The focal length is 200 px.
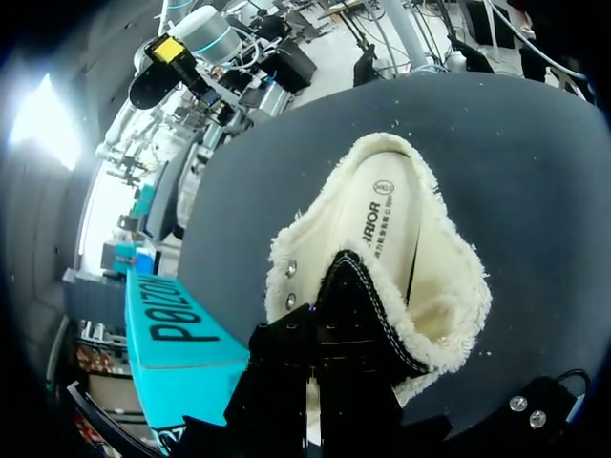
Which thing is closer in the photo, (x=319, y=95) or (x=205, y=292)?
(x=205, y=292)

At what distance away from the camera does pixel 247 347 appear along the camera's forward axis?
0.793 feet

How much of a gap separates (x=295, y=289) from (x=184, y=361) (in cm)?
16.2

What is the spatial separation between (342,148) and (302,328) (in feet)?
0.682

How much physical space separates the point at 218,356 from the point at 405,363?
219 mm

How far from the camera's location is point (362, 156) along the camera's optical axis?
0.161 m

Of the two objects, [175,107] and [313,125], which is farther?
[175,107]

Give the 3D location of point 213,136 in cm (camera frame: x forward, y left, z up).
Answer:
(258.9, 158.2, 155.5)

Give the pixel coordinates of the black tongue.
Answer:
(368, 306)

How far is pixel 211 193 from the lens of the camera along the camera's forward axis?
0.437 metres

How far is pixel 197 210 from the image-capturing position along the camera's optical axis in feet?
1.560

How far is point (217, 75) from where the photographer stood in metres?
1.657

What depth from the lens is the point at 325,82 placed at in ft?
5.175

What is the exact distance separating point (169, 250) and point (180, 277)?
2.406 ft

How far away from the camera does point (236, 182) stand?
365mm

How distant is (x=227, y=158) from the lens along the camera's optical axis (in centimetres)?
43.5

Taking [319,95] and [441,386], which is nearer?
[441,386]

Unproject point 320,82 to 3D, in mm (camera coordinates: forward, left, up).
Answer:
(1621, -58, 1572)
